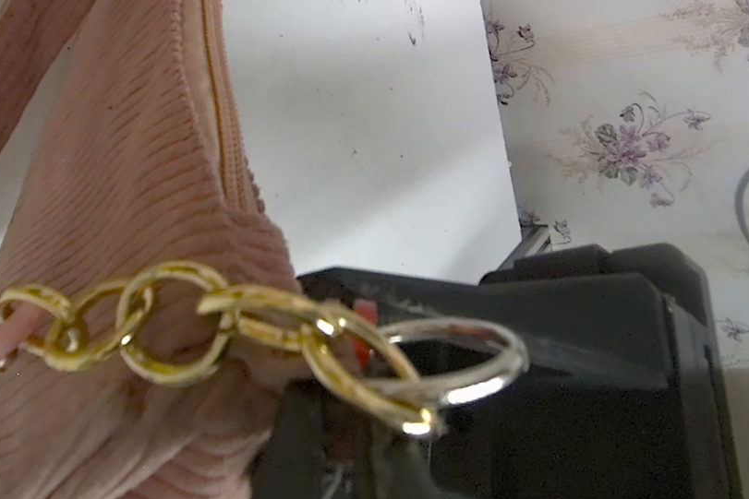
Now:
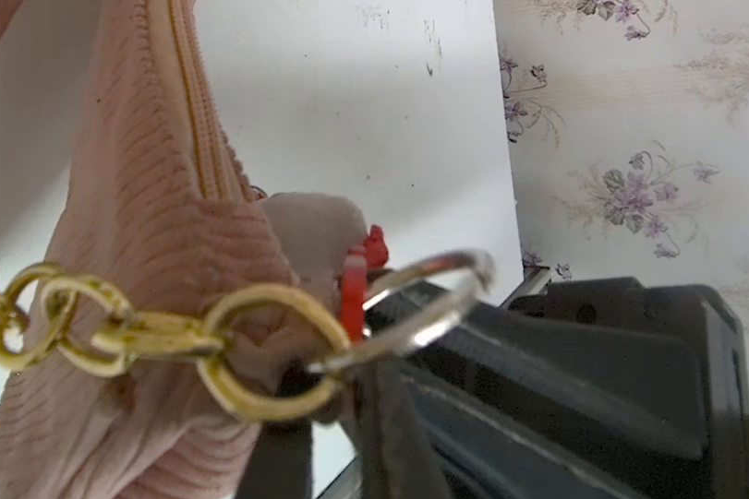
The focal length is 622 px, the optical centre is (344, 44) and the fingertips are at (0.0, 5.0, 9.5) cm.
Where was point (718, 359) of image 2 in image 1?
[680, 321]
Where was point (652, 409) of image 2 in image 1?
[620, 354]
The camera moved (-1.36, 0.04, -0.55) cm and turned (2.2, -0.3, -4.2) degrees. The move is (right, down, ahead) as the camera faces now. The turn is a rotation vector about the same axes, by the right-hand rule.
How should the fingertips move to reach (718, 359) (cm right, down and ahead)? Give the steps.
In image 1: (680, 321)
Lens distortion: small
With the camera's turn undone = (680, 321) rotated by (-2.2, 0.3, 4.2) degrees = (668, 376)
Parallax in x = 668 - 718 = -50 px
Pixels from centre = 668 - 344 = 324 px
Depth = (focal length · move right - pixels from centre · move ahead) / parallax = (622 · (-1.36) - 324 · (-0.55)) / (-50) = (-845.92 - (-178.2)) / (-50) = -667.72 / (-50) = 13.4 cm
Right of the camera ≈ 8.1 cm
Down from the camera ≈ 6.4 cm
Offset = (right, down, depth) - fingertips = (8.1, 6.4, 13.4) - (0.0, 5.0, 9.5) = (8.1, 1.4, 3.9) cm
If I closed now, would that point be between the fingertips? no
